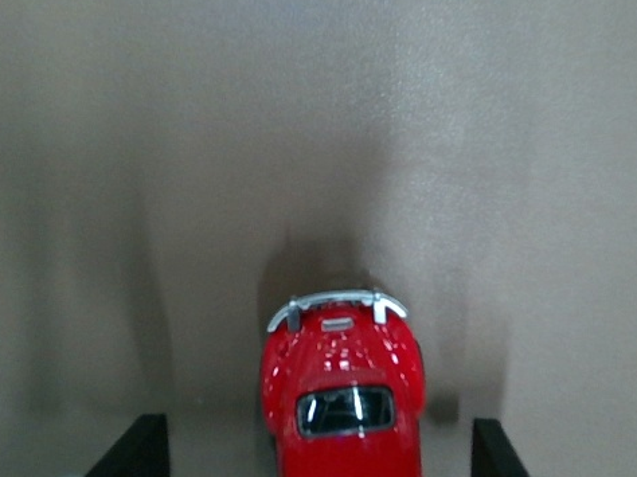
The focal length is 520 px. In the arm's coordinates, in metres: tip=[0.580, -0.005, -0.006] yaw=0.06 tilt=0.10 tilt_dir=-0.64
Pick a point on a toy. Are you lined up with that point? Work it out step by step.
Toy: at (343, 374)
Where the gripper would land: (325, 431)
Gap right in the picture ~ 0.005 m
Gap up in the picture ~ 0.034 m
Picture right, in the arm's axes = (cos(yaw), sin(yaw)) = (cos(0.06), sin(0.06)) = (0.998, 0.060)
Picture up, in the arm's axes = (-sin(yaw), cos(yaw)) = (-0.060, 0.998)
Move = gap right * picture right + gap up * picture up = 0.005 * (0.998, 0.060) + 0.034 * (-0.060, 0.998) = (0.003, 0.034) m
Goal = tip + move = (0.580, -0.005) + (0.003, 0.034) = (0.583, 0.029) m
Distance to move = sqrt(0.003**2 + 0.034**2) = 0.034 m
Lined up (within 0.02 m)? 0.034 >= 0.02, so no
